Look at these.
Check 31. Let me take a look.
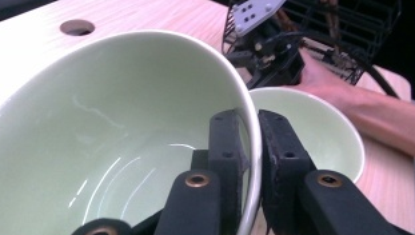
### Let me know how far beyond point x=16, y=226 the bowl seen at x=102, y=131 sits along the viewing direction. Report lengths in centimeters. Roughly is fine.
About 4 centimetres.

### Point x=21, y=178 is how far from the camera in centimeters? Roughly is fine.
About 14 centimetres.

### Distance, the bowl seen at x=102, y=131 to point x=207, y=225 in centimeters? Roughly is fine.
About 13 centimetres.

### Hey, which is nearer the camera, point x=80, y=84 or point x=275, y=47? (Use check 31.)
Point x=80, y=84.

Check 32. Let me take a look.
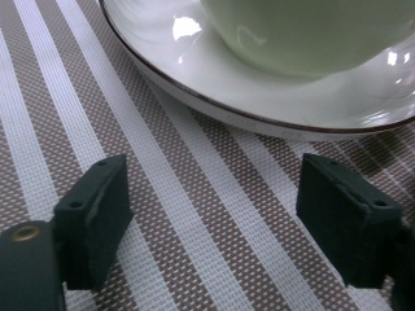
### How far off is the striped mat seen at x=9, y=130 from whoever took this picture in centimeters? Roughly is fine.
About 12 centimetres.

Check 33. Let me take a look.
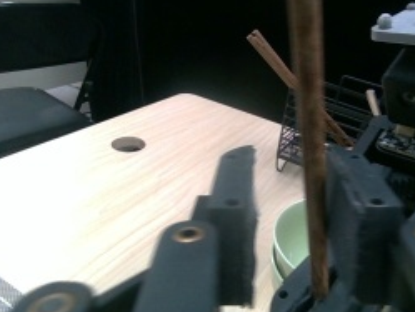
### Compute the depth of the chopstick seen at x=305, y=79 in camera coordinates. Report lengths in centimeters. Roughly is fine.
About 7 centimetres.

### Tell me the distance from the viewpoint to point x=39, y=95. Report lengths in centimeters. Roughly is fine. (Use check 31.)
About 15 centimetres.

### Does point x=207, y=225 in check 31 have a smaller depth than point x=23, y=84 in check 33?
Yes.

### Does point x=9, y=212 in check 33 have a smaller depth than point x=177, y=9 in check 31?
Yes.

